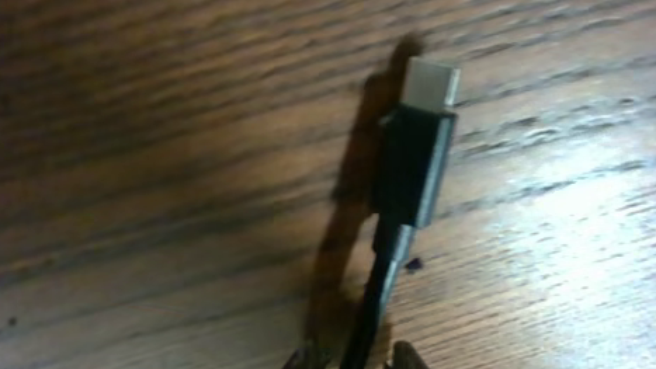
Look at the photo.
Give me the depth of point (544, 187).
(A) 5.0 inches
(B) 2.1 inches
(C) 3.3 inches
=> (C)
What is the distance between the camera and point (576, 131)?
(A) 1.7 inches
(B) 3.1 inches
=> (B)
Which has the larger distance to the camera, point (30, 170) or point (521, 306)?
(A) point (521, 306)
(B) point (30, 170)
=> (A)
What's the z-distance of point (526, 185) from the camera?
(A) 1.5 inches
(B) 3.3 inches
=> (B)
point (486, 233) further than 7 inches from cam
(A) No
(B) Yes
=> (A)
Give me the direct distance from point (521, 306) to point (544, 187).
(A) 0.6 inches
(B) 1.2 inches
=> (B)
